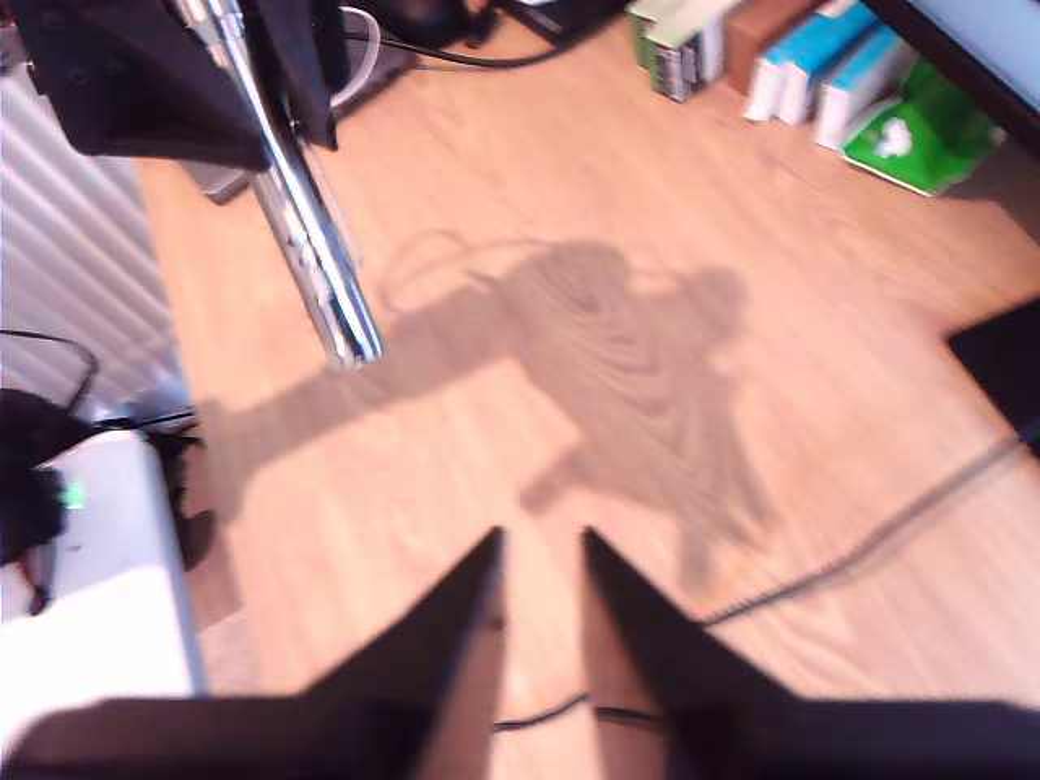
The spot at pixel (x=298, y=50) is 30cm above the table.
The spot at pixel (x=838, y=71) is 4cm above the table.
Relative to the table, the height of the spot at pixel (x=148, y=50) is 32cm.
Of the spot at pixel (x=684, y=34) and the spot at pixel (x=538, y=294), the spot at pixel (x=538, y=294) is lower.
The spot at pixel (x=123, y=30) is 32cm above the table.
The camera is 41cm above the table.
